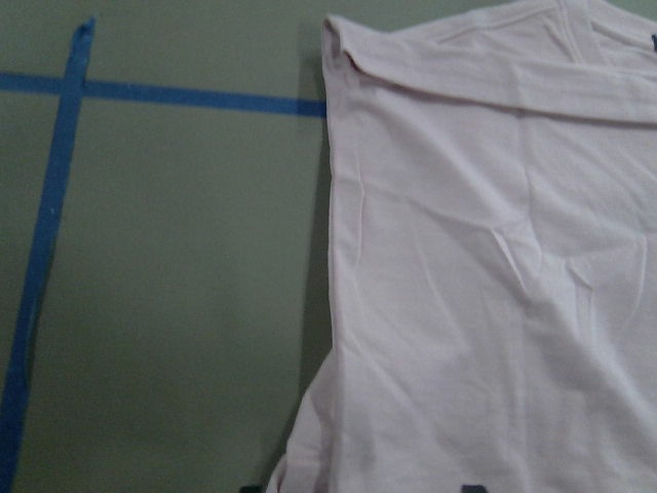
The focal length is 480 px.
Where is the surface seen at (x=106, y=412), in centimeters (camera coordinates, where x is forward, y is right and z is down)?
(19.8, -9.2, 6.8)

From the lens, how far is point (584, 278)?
24.5 centimetres

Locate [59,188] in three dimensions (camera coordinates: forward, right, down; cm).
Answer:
(21.8, -12.4, -2.8)

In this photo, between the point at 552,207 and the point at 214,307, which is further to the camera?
the point at 552,207

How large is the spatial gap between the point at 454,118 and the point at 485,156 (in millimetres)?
27

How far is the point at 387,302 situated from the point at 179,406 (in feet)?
0.337

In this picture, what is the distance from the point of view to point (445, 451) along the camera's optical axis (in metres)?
0.212

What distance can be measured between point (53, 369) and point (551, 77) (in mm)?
298

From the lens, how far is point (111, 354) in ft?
0.669

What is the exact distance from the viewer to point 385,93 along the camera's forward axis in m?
0.256

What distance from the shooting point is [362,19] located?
27.0cm

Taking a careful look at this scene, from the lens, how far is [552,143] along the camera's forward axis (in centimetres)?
26.6

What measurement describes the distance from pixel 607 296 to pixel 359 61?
177 mm

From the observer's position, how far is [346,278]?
0.736 feet

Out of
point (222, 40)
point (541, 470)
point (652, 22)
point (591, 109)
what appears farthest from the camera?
point (652, 22)

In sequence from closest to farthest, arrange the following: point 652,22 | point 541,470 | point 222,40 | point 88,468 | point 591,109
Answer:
1. point 88,468
2. point 541,470
3. point 222,40
4. point 591,109
5. point 652,22

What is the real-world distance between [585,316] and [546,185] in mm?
71

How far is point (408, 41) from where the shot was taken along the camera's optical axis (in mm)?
268

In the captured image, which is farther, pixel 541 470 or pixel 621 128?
pixel 621 128

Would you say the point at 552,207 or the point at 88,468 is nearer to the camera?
the point at 88,468

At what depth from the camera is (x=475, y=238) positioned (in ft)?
0.790

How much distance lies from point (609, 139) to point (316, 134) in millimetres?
170

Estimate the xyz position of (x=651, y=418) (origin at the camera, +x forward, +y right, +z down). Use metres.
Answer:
(0.231, 0.157, 0.082)
